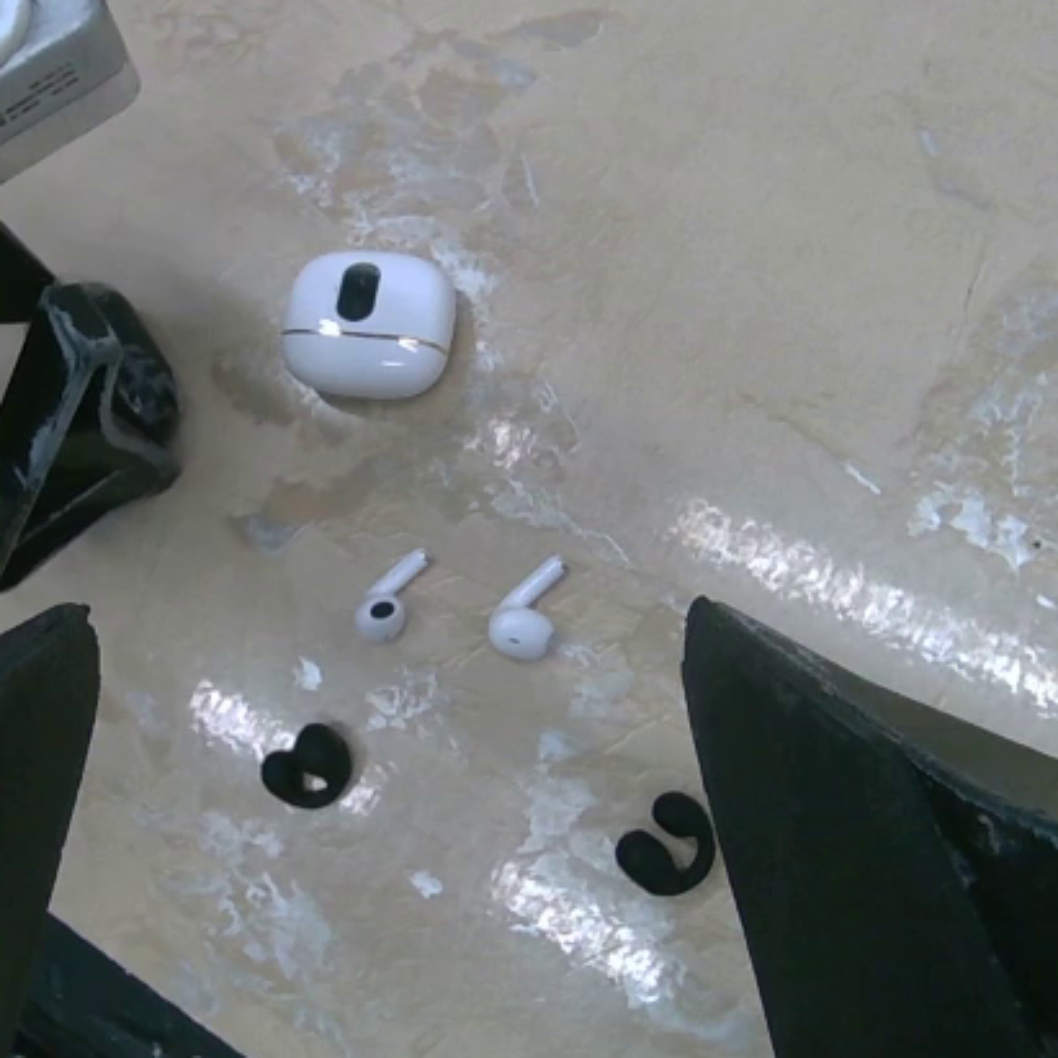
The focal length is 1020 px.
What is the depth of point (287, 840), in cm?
30.3
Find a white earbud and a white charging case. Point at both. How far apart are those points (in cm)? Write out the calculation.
White earbud: pixel (379, 621), depth ≈ 29.1 cm
White charging case: pixel (371, 312), depth ≈ 30.0 cm
Gap in the image plane ≈ 9.0 cm
Depth gap = 30.0 − 29.1 = 0.9 cm
Total distance = √(gap in the image plane² + depth gap²) = √(9.0² + 0.9²) = 9.0 cm
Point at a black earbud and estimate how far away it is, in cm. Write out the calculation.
Position in the image: (310, 776)
Edge pixels: (277, 797), (345, 743)
Size in the image = √((345 − 277)² + (797 − 743)²) = 87 px
Physical size ≈ 2.6 cm
Distance = focal length × physical size / size in the image = 1020 × 2.6 / 87 = 30.5 cm
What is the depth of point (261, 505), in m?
0.327
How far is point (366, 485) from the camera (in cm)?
31.7
